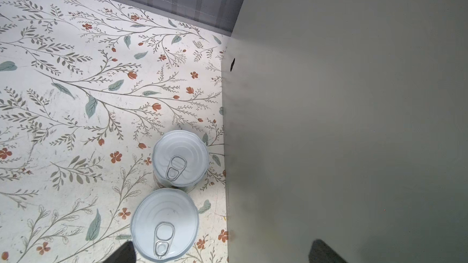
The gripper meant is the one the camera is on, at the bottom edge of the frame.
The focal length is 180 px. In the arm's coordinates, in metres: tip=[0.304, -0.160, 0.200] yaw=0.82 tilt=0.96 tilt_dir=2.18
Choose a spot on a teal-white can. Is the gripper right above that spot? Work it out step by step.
Teal-white can: pixel (180, 151)
Where the gripper would land: (187, 248)
Gap right in the picture ≈ -0.018 m
Gap up in the picture ≈ 0.110 m
Picture right, in the arm's axes = (cos(yaw), sin(yaw)) = (cos(0.82), sin(0.82)) = (0.682, 0.731)
Picture up, in the arm's axes = (-sin(yaw), cos(yaw)) = (-0.731, 0.682)
Move = gap right × picture right + gap up × picture up = -0.018 × (0.682, 0.731) + 0.110 × (-0.731, 0.682) = (-0.093, 0.062) m
Goal = tip + move = (0.304, -0.160) + (-0.093, 0.062) = (0.211, -0.098) m
Distance to move = √((-0.093)² + 0.062²) = 0.112 m
Lined up (within 0.02 m)? 0.112 ≥ 0.02, so no
